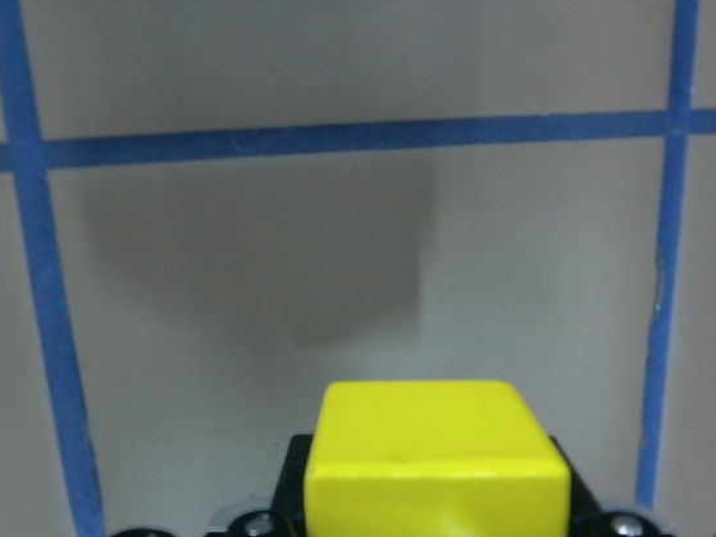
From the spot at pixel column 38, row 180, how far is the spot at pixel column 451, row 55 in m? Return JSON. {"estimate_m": 0.148}
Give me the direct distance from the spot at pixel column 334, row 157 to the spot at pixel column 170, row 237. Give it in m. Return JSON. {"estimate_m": 0.064}
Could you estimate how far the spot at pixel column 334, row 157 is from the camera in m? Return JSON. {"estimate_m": 0.217}
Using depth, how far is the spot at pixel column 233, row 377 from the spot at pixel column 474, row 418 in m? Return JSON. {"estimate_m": 0.120}
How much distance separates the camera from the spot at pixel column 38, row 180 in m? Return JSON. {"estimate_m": 0.207}
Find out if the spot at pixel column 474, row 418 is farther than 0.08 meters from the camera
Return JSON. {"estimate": true}
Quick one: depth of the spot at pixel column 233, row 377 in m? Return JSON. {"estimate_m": 0.230}
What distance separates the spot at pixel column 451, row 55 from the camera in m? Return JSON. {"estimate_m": 0.214}
